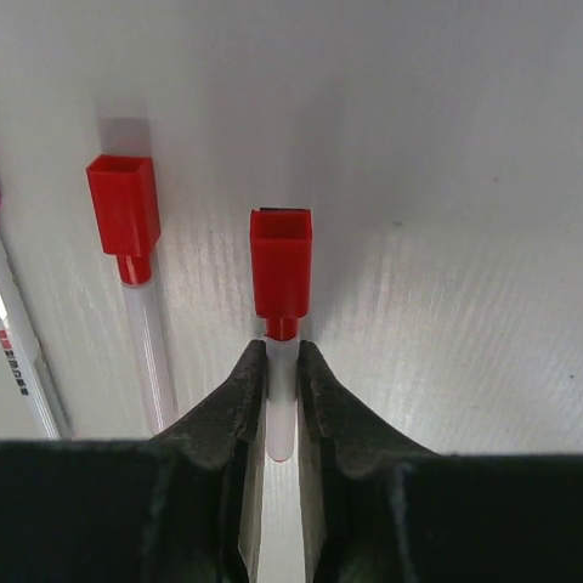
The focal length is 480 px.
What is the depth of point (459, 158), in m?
0.114
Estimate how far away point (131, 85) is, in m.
0.109
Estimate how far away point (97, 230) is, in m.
0.132
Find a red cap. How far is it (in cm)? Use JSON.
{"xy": [122, 182], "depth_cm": 11.2}
